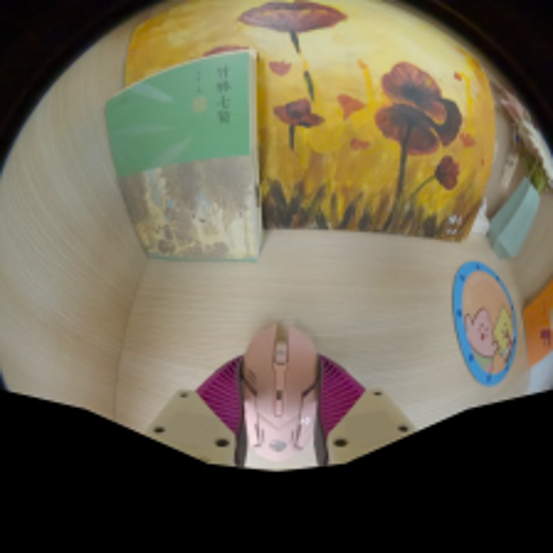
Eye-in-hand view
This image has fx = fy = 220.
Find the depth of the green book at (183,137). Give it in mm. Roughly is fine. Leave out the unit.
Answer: 155
